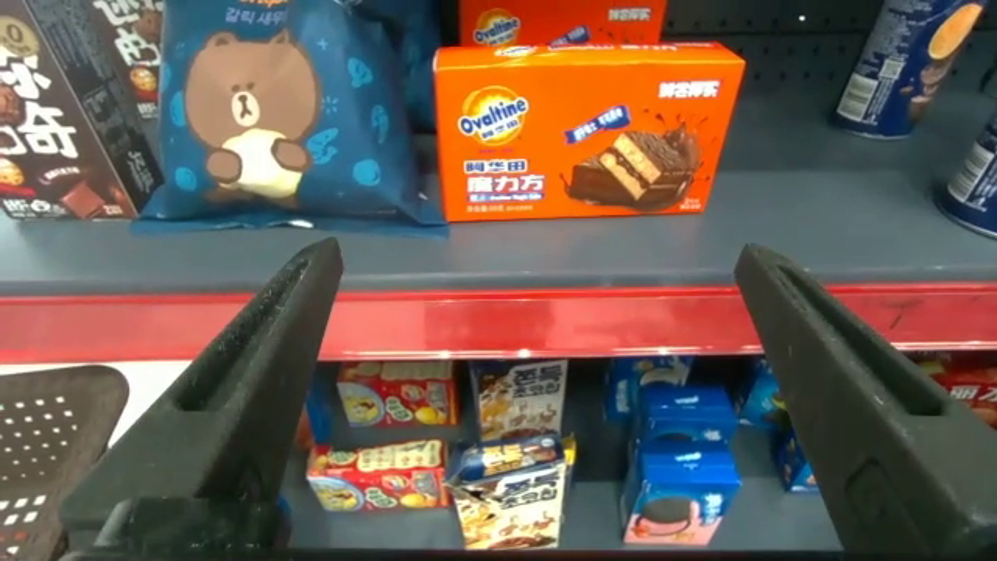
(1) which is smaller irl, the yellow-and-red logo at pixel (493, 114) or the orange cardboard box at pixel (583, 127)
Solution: the yellow-and-red logo
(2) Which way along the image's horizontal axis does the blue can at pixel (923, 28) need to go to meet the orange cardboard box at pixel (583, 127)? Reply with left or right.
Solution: left
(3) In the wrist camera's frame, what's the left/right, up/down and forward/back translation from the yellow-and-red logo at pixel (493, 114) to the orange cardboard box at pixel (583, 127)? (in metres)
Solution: 0.053 m to the right, 0.004 m down, 0.010 m forward
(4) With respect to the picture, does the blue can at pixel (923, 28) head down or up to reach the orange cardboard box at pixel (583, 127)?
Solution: down
